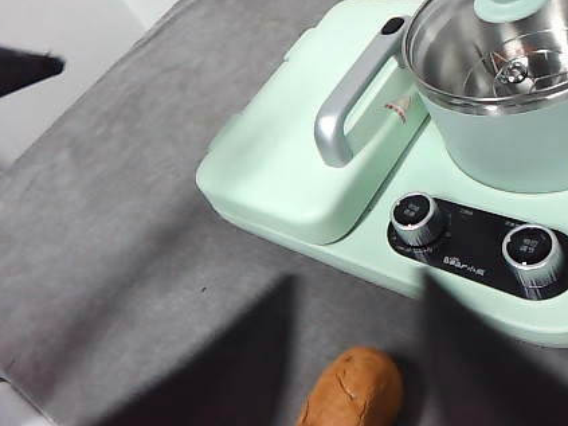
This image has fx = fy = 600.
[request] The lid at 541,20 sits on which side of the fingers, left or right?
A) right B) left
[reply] A)
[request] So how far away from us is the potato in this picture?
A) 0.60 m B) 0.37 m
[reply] B)
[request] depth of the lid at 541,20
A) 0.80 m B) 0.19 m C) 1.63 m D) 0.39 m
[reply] D)
